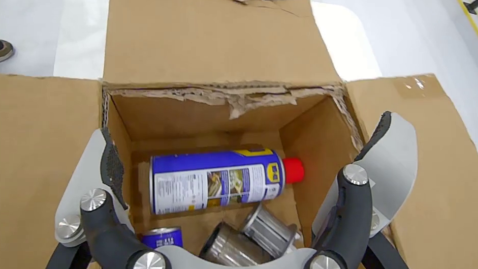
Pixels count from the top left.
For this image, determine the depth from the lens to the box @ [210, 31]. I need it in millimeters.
Roughly 242 mm
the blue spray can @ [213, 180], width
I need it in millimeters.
Roughly 63 mm
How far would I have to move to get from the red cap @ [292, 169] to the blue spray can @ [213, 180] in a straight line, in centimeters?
Roughly 11.0 cm
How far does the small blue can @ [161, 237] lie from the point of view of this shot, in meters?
Roughly 0.263 m
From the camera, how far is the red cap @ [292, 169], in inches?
Roughly 12.8 in
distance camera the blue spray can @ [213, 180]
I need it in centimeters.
Roughly 27.6 cm
